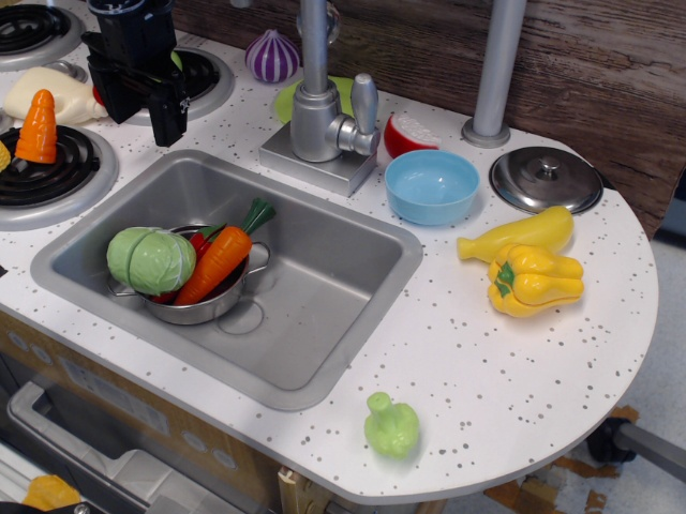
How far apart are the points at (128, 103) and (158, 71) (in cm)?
8.1
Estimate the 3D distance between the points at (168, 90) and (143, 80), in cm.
3.3
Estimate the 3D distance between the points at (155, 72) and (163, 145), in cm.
6.2
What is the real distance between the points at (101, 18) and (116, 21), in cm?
1.0
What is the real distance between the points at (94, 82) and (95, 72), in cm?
1.4
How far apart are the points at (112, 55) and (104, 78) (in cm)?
3.5
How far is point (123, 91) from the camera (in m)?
0.535
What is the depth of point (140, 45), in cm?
47.3
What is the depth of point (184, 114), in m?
0.512
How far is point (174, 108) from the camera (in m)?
0.489
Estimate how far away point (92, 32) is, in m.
0.508
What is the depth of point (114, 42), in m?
0.470
